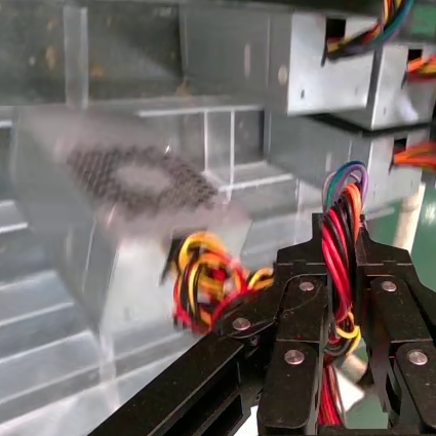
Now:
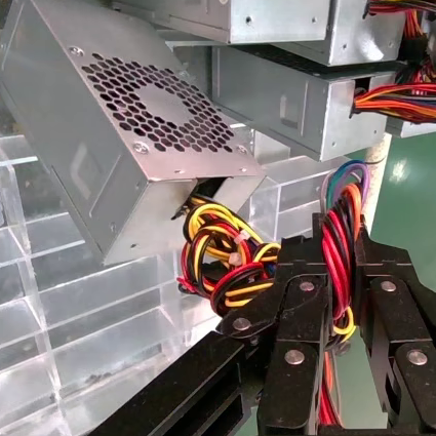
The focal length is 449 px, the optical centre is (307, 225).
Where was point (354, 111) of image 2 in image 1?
[393, 166]
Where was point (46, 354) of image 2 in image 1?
[109, 382]
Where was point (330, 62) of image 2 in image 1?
[372, 125]
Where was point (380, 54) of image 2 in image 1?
[416, 116]
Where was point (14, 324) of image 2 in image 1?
[83, 354]
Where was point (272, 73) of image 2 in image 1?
[319, 133]
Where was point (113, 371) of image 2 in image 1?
hidden
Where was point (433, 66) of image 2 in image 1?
out of view
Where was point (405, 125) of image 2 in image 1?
out of view
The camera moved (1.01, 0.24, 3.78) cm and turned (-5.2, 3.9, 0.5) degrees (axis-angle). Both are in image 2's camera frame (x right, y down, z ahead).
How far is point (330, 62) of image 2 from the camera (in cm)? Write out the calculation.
In image 1: (372, 125)
Lens distortion: small
Corrected for the turn = (372, 125) rotated by (5.2, -3.9, -0.5) degrees = (341, 82)
Disparity in y = 82 - 62 = 20 px
Pixels from centre = 82 - 225 = -143 px
Depth = (focal length * move down - pixels from centre * move ahead) / disparity = (449 * 0.24 - (-143) * 3.78) / 20 = (107.76 - (-540.54)) / 20 = 648.3 / 20 = 32.4 cm
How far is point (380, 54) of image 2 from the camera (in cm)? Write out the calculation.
In image 1: (416, 116)
Lens distortion: small
Corrected for the turn = (416, 116) rotated by (5.2, -3.9, -0.5) degrees = (385, 73)
Disparity in y = 73 - 54 = 19 px
Pixels from centre = 73 - 225 = -152 px
Depth = (focal length * move down - pixels from centre * move ahead) / disparity = (449 * 0.24 - (-152) * 3.78) / 19 = (107.76 - (-574.56)) / 19 = 682.32 / 19 = 35.9 cm
